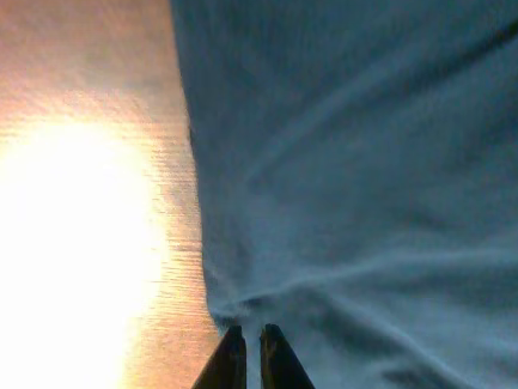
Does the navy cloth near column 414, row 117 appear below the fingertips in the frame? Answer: no
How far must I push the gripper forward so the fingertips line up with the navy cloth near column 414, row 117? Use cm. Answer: 3.8 cm
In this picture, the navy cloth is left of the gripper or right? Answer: right
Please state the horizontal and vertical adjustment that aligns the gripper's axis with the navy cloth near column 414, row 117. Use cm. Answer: 4.5 cm right / 4.7 cm up
